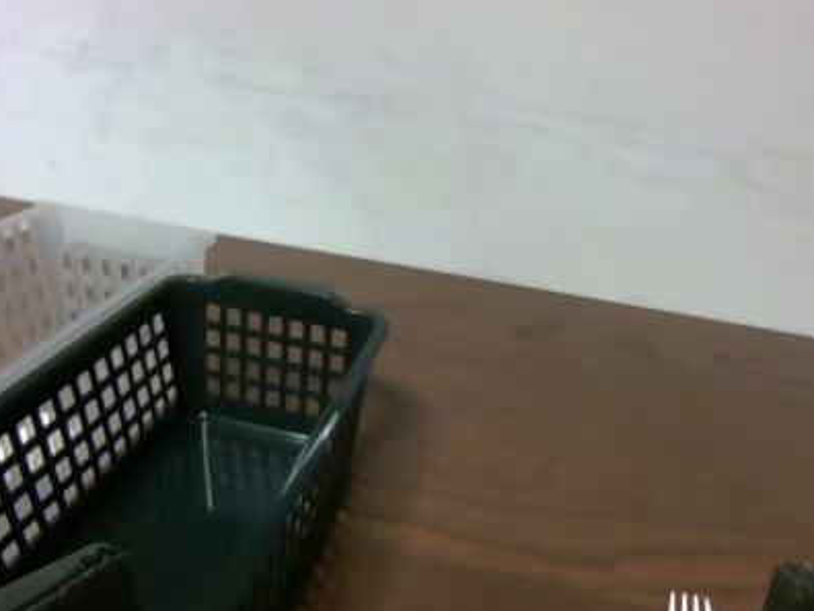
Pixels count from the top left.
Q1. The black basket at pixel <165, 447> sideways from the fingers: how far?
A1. That's 15.3 cm to the left.

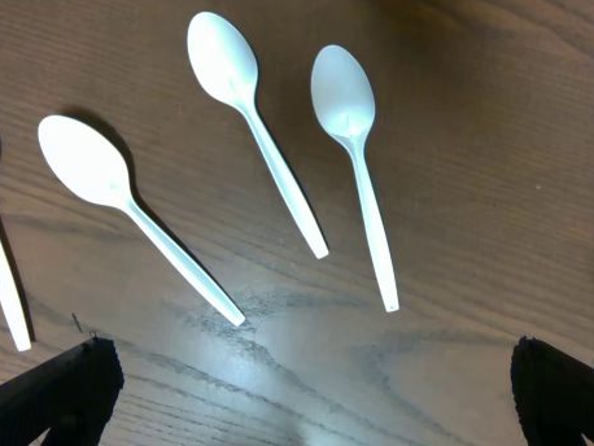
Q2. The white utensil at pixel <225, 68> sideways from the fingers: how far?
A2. That's 5.2 cm to the left.

